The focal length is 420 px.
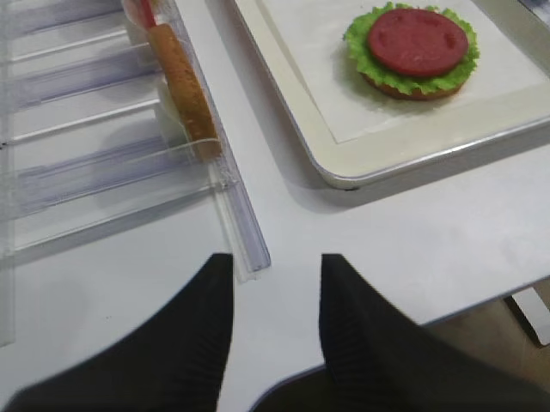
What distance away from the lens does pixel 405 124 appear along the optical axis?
35.3 centimetres

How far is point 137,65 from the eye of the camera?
407 mm

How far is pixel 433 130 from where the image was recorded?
34.9 cm

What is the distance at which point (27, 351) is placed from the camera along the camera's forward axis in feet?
0.878

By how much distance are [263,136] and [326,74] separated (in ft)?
0.296

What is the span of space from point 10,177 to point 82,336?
0.154m

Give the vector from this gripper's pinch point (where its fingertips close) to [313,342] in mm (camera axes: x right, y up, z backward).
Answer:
(22, -70, -144)

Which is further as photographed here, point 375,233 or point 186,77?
point 375,233

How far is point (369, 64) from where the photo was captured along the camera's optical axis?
364mm

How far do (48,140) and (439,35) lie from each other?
0.348 meters

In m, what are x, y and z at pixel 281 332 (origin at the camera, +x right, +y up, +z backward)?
(0.003, -0.093, -0.269)

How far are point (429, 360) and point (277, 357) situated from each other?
0.692 ft

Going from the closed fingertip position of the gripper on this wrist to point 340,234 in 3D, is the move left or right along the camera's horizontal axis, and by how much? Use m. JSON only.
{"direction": "right", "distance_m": 0.046}

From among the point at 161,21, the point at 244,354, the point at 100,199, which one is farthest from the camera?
the point at 161,21

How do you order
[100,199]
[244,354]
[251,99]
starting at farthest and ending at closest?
1. [251,99]
2. [100,199]
3. [244,354]

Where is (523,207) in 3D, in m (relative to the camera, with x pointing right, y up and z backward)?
(0.181, -0.015, -0.311)

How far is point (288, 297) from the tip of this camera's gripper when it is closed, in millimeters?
167

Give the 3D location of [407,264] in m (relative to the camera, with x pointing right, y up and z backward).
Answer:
(0.090, -0.054, -0.290)

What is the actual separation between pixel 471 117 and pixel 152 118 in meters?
0.273

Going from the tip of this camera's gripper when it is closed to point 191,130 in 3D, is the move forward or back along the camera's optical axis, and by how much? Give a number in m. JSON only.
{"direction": "forward", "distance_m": 0.159}

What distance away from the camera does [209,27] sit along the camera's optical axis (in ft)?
1.429

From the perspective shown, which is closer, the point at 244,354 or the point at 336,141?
the point at 244,354

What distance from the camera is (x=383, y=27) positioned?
1.240 feet

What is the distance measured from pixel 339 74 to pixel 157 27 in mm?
172

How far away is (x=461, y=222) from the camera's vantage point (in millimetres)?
306

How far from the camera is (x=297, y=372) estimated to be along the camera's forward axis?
0.839ft

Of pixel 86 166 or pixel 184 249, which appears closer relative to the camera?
pixel 184 249
